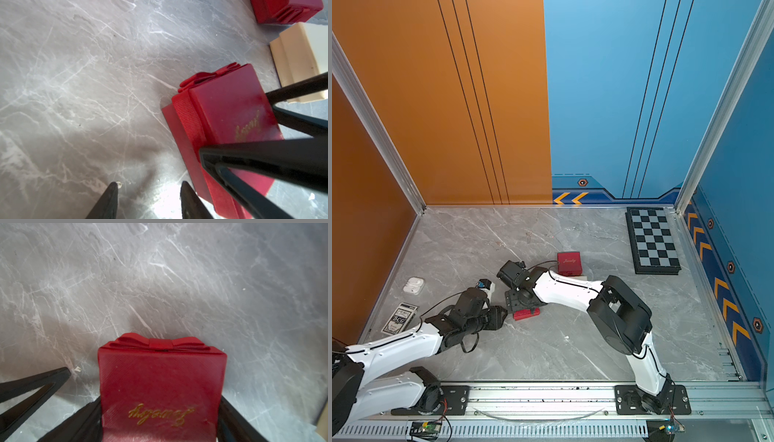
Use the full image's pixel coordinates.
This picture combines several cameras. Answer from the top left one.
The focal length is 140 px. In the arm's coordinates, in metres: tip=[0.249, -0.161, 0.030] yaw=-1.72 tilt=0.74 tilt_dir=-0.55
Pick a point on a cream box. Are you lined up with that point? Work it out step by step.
Cream box: pixel (306, 60)
Going straight down, the gripper lands at: (142, 181)
Gap right in the picture ≈ 0.186 m
Gap up in the picture ≈ 0.115 m
Picture right, in the arm's axes = (cos(yaw), sin(yaw)) = (cos(-1.72), sin(-1.72)) = (-0.149, -0.989)
Picture up, in the arm's axes = (-sin(yaw), cos(yaw)) = (0.989, -0.149)
Move = gap right · picture right + gap up · picture up = 0.186 · (-0.149, -0.989) + 0.115 · (0.989, -0.149) = (0.086, -0.201) m
Target = tip + move = (0.249, -0.161) + (0.086, -0.201) = (0.335, -0.362) m
Length of the move = √(0.086² + (-0.201)²) = 0.219 m
Lined up (within 0.02 m)? 0.219 ≥ 0.02, so no
